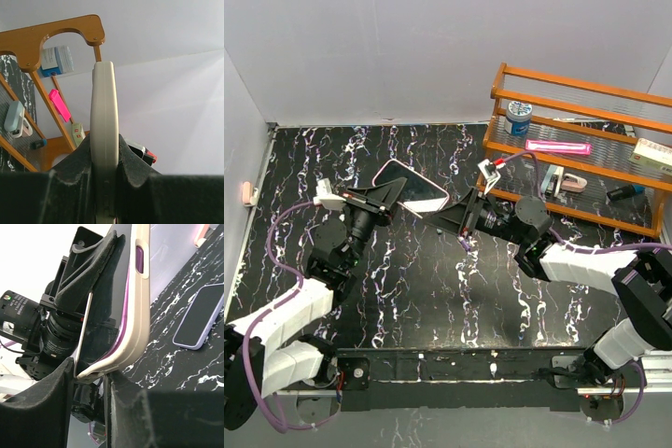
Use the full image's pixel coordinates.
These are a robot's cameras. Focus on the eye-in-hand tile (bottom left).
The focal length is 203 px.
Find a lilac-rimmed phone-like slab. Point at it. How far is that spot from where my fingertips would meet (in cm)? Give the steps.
Where the fingertips would meet: at (88, 362), depth ≈ 14.9 cm
Lilac-rimmed phone-like slab: at (202, 315), depth ≈ 41.9 cm
Ahead = object depth − fingertip depth = 41.9 − 14.9 = 27.0 cm
Right of the fingertips ≈ 22.2 cm
Down from the fingertips ≈ -6.5 cm
Straight-line distance = √(ahead² + right² + down²) = √(27.0² + 22.2² + (-6.5)²) = 35.6 cm
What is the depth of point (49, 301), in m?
0.197
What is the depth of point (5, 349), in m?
0.359
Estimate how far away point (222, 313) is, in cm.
39.0
